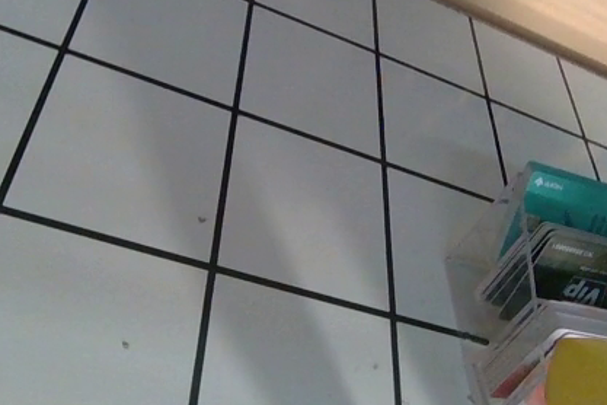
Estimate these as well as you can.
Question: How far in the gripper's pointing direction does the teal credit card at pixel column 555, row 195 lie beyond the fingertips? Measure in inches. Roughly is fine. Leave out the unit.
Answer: 8

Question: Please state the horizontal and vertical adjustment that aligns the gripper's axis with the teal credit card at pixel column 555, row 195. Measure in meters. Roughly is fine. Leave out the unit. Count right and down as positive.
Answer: 0.16, 0.08

